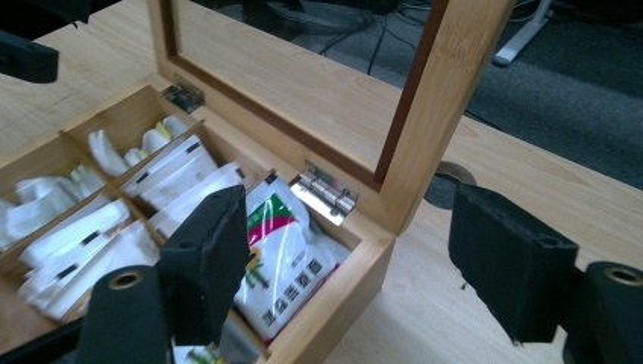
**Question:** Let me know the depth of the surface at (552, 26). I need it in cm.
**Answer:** Roughly 155.3 cm from the viewpoint.

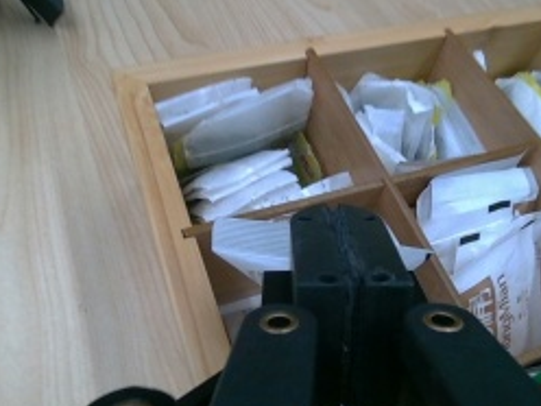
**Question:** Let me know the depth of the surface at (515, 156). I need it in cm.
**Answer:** Roughly 17.8 cm from the viewpoint.

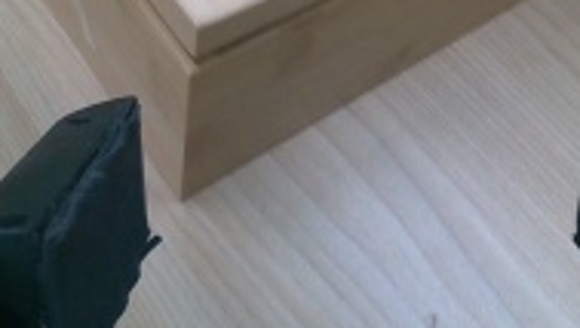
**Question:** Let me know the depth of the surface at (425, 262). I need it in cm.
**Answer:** Roughly 21.2 cm from the viewpoint.

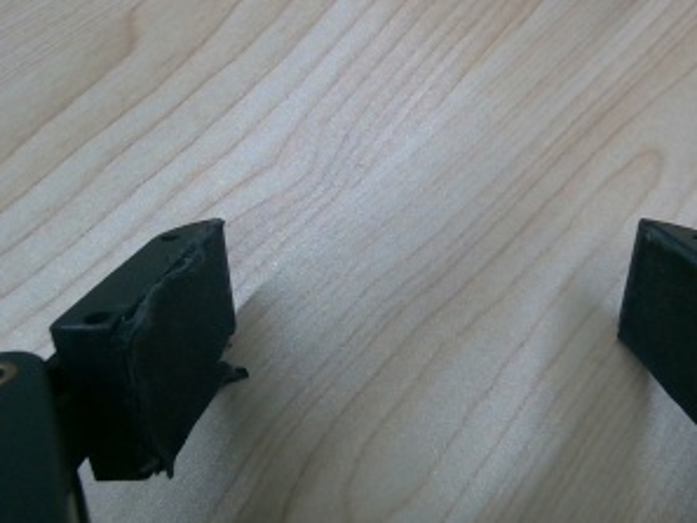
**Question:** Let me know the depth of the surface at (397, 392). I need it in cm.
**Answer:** Roughly 9.5 cm from the viewpoint.

